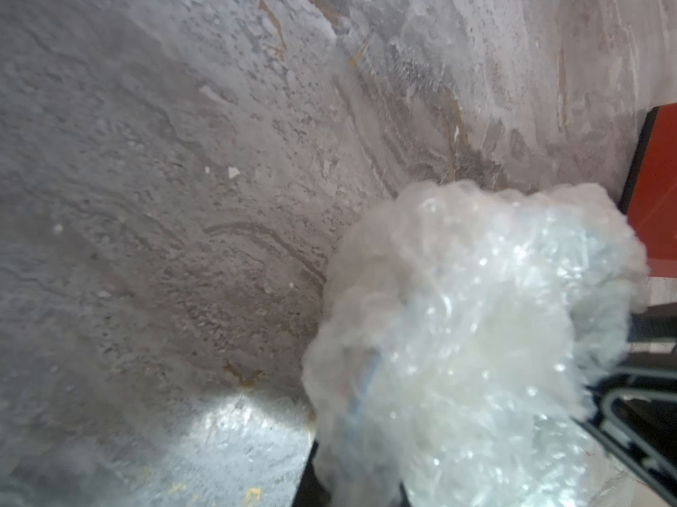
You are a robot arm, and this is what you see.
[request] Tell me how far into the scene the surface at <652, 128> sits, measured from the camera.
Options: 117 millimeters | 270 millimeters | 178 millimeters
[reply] 270 millimeters
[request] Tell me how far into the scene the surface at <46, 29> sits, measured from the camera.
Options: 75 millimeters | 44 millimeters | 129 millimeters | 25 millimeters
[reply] 75 millimeters
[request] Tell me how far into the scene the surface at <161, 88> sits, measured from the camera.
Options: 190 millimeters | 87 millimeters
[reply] 87 millimeters
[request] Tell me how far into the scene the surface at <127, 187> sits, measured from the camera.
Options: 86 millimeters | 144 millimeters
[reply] 86 millimeters
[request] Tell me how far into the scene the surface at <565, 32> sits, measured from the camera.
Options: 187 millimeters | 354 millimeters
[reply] 187 millimeters
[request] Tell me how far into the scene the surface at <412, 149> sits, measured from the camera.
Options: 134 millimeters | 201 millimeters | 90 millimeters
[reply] 134 millimeters
